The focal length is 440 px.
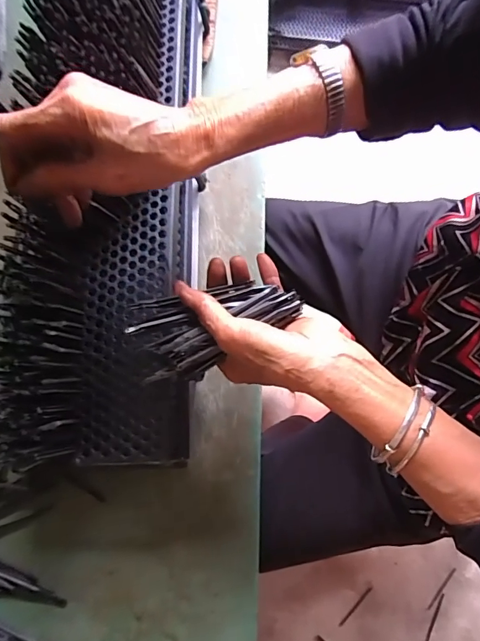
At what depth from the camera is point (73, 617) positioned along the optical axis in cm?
41.5

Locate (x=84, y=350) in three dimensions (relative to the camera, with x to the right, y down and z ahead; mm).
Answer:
(-128, 31, 405)

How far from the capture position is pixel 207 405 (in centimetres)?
45.3

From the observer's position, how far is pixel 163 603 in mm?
408

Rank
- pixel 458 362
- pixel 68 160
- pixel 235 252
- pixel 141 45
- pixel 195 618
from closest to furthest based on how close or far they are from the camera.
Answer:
pixel 68 160 < pixel 458 362 < pixel 195 618 < pixel 141 45 < pixel 235 252

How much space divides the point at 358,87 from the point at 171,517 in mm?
420

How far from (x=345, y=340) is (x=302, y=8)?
1.423 m

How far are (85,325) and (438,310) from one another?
0.318 meters

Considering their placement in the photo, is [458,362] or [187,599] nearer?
[458,362]

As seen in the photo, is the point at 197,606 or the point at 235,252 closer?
the point at 197,606

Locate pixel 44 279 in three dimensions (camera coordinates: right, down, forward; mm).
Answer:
(-161, -30, 412)

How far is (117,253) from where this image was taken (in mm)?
425

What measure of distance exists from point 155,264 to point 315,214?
246 mm

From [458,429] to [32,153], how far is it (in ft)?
1.121

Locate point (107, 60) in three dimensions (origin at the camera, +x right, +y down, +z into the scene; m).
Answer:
(-0.109, -0.225, 0.431)

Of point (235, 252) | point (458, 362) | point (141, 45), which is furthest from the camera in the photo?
point (235, 252)

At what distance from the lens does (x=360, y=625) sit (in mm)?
844

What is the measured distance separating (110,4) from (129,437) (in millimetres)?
393

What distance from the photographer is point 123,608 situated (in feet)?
1.350

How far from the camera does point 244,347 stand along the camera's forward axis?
0.307 m

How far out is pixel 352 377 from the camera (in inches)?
11.31

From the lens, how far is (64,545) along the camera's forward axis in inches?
17.17

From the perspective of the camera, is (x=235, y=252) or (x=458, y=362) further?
(x=235, y=252)
